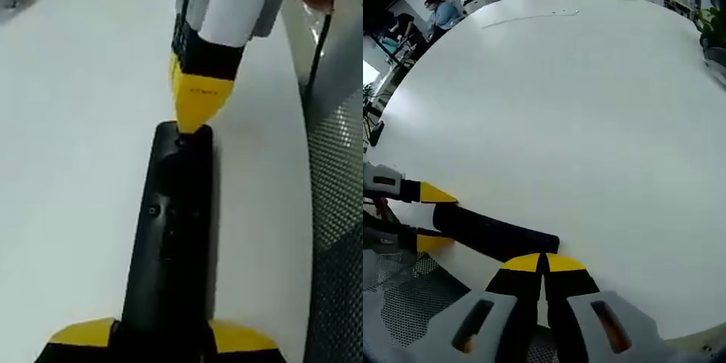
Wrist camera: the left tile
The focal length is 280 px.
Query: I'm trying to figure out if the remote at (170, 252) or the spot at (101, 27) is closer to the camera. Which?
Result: remote at (170, 252)
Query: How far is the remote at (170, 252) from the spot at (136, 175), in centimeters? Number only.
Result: 6.1
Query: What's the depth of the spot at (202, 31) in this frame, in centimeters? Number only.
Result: 10.7
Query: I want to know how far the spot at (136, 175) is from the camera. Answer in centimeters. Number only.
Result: 17.3
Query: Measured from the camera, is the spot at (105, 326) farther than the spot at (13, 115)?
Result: Nope
